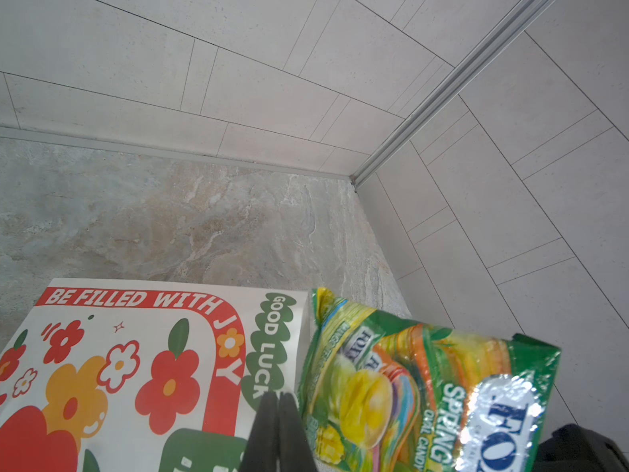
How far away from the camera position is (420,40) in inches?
22.69

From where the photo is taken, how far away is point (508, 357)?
0.177 m

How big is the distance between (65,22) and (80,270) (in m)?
0.301

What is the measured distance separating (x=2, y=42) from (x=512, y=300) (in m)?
0.940

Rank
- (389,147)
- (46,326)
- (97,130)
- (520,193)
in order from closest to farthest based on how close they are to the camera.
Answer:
(46,326) < (97,130) < (520,193) < (389,147)

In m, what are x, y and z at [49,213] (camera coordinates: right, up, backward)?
(-0.378, 0.031, -0.328)

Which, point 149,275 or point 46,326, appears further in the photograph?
point 149,275

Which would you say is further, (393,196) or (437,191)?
(393,196)

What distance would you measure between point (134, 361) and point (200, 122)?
469 millimetres

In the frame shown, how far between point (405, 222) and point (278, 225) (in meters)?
0.393

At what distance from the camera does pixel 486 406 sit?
0.555 feet

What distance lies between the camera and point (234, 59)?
44.7 cm

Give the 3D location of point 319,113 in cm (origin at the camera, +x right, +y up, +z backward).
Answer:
(0.4, 25.5, -62.1)

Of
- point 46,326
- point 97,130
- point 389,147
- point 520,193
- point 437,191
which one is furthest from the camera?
point 389,147

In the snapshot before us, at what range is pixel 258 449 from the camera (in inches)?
2.47

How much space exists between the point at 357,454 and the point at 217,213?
16.80 inches

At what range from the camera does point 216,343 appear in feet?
0.544

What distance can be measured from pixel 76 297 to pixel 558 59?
81.9 cm

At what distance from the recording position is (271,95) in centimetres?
53.2

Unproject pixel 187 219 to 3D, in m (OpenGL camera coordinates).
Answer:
(-0.231, 0.028, -0.453)

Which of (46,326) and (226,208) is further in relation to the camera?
(226,208)

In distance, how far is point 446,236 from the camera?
714mm

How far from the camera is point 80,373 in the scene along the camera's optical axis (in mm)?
148
